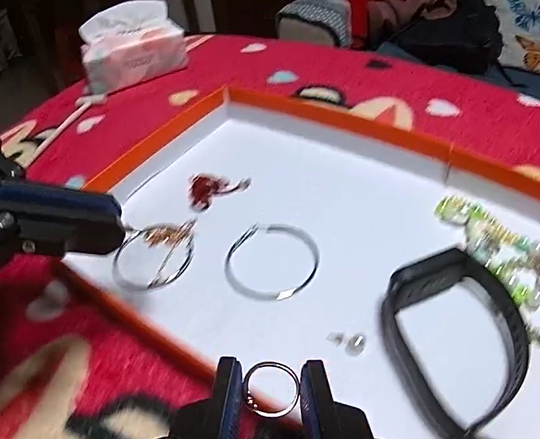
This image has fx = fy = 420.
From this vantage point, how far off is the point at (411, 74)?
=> 40.1 centimetres
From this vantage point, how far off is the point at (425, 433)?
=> 14.7 centimetres
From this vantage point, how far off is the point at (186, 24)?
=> 249.6 centimetres
